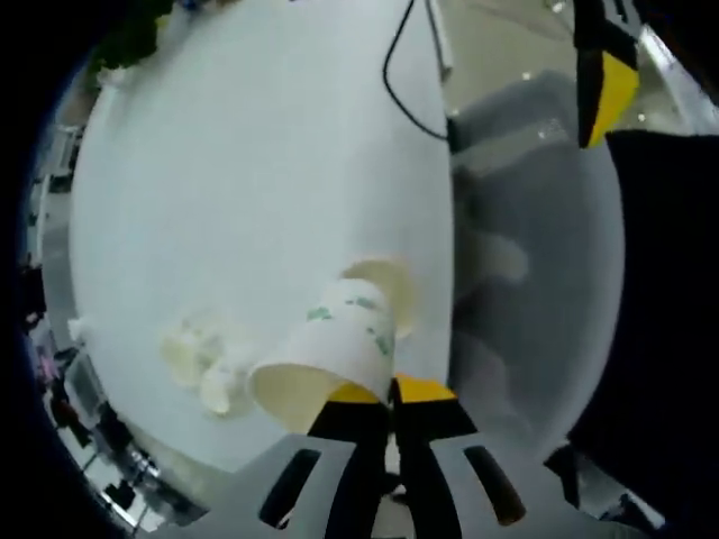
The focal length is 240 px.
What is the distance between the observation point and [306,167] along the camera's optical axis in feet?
0.85

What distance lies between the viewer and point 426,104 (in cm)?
26.5

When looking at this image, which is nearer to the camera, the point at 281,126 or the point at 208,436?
the point at 281,126

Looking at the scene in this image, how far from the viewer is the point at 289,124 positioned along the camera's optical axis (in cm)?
24.3

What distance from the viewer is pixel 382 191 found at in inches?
11.15

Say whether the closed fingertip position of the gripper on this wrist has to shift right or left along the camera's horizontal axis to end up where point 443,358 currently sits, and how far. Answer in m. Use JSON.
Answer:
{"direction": "right", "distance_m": 0.091}

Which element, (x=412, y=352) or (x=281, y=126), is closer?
(x=281, y=126)

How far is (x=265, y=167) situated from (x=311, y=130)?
74 mm

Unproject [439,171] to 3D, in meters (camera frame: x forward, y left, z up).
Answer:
(0.280, -0.072, 0.134)

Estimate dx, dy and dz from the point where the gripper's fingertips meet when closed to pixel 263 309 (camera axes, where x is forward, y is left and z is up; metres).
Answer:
(0.169, 0.159, 0.006)

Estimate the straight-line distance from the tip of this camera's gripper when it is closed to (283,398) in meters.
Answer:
0.05

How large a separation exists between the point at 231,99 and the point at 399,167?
27.4 cm

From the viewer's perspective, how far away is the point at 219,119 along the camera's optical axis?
0.23 meters

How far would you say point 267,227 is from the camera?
27.1cm

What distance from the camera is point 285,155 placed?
0.828 feet

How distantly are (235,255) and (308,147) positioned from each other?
169 millimetres

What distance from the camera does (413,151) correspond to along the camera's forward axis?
10.78 inches

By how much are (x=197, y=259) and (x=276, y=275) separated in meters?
0.14

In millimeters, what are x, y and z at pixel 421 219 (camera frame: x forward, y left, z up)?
(291, -48, 71)

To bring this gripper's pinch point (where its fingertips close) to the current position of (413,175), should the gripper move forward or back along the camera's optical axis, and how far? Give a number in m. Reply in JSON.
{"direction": "forward", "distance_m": 0.156}

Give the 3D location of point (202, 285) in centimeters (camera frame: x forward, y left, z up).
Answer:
(28.0, 26.5, -1.4)

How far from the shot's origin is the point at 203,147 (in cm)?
23.7

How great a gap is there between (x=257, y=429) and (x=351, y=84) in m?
0.56

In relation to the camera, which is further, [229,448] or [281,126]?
[229,448]

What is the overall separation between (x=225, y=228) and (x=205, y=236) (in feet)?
0.13
